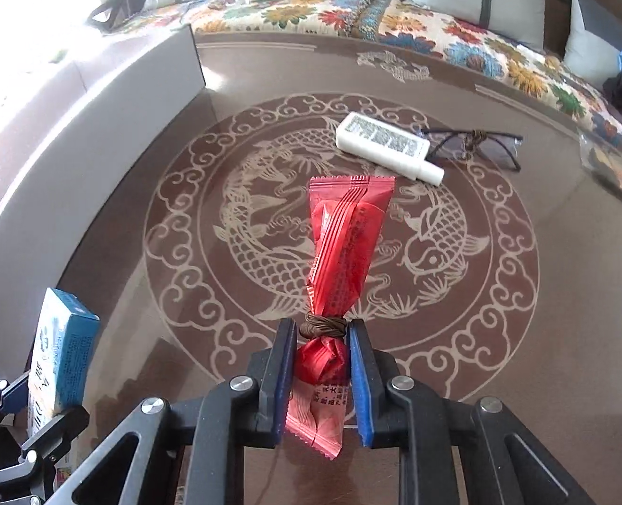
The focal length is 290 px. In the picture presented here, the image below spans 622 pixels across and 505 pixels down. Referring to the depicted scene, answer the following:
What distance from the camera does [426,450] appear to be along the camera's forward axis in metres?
0.051

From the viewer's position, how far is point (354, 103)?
0.994ft

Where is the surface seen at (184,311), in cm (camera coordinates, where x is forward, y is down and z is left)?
(20.0, 4.3, 9.4)

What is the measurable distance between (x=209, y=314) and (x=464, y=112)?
1.192ft

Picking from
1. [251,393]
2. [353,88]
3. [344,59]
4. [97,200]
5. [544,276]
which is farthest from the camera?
[344,59]

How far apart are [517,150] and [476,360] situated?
259mm

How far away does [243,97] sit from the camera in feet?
1.037

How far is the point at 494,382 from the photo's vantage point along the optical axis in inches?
6.58

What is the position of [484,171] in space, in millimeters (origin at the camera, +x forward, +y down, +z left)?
(255, -84, -179)

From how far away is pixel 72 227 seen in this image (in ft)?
0.700

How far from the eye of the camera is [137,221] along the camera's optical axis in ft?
0.778

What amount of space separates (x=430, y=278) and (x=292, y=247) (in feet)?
0.351

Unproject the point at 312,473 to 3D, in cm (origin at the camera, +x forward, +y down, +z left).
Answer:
(14.8, 14.2, 0.0)

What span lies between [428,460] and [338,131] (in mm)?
260

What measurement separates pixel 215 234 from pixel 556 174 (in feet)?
1.293

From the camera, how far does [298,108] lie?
0.983 ft

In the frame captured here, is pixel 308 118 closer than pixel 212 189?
No

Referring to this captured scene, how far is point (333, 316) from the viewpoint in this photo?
0.361 ft

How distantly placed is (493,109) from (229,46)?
0.438 m

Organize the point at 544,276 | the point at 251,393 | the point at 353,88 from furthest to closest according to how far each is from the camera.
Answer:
the point at 353,88 > the point at 544,276 > the point at 251,393

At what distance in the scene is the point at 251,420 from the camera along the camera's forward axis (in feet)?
0.221

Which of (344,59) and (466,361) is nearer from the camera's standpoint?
(466,361)
